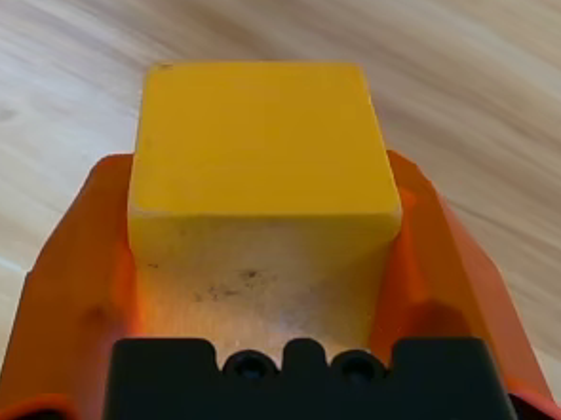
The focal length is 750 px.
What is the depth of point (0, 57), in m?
0.265
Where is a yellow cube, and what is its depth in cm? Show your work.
Pixel: (263, 190)
Endpoints: (130, 210), (400, 210)
Size in pixels = 400 - 130 = 270 px
Actual size ≈ 4.1 cm
Depth = focal length · actual size / size in pixels = 750 · 4.1 / 270 = 11.4 cm
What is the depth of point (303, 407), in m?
0.075
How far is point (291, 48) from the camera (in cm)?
27.1
